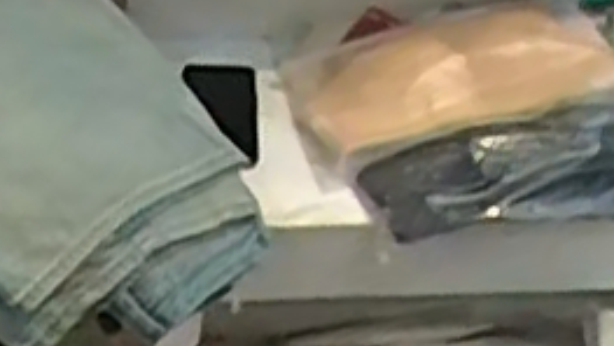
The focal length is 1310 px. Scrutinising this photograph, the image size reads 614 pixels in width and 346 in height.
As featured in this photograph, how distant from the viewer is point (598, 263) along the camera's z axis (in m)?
1.325

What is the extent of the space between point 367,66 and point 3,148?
40.2cm

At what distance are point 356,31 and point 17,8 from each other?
0.358 m

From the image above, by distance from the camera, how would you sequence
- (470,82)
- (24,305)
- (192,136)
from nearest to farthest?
(24,305) < (192,136) < (470,82)

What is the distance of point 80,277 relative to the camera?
111.9cm

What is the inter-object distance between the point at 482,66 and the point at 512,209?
0.574ft

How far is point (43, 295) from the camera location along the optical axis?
1.113 m

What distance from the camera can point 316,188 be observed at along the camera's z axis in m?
1.285

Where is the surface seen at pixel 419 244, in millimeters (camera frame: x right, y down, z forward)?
(108, 68, 1270)

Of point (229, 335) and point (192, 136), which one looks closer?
point (192, 136)

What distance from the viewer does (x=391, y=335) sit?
4.624 ft

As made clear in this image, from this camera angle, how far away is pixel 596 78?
1.351 m

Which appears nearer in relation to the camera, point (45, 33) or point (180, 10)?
point (45, 33)

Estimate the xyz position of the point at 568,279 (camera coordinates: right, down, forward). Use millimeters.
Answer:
(267, 108, 1346)

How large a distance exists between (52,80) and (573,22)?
54.1 cm

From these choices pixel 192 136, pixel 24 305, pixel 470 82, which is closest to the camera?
pixel 24 305

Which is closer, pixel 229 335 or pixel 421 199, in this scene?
pixel 421 199

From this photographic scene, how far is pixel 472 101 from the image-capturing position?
54.01 inches

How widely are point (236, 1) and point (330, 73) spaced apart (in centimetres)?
13.4

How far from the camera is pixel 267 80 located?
4.662 feet

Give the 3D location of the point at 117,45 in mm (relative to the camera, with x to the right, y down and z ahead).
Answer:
(-182, -122, 1259)

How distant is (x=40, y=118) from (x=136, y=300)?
7.63 inches

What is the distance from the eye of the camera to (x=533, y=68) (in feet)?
4.449
